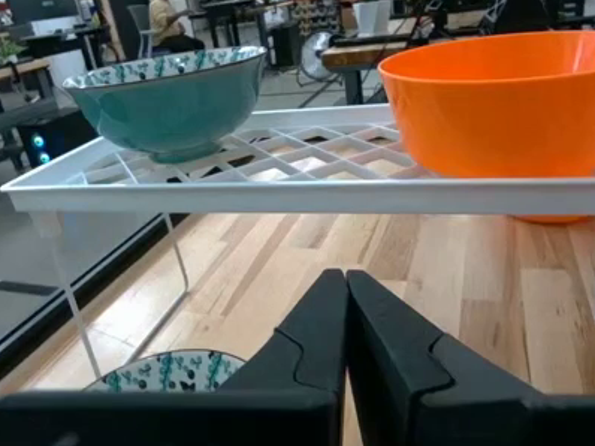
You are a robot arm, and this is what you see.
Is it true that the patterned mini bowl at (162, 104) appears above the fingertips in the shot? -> Yes.
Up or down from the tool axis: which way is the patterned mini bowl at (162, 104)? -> Shift up.
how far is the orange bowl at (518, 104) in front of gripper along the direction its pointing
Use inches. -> I'd say 3.4 inches.
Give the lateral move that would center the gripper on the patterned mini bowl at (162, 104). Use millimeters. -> Estimate: 88 millimeters left.
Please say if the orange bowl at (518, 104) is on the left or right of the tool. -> Right, I think.
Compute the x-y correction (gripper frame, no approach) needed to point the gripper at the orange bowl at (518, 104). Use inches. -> You'd move 2.7 inches right and 1.3 inches up.
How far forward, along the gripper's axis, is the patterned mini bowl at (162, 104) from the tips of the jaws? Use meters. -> 0.164 meters.
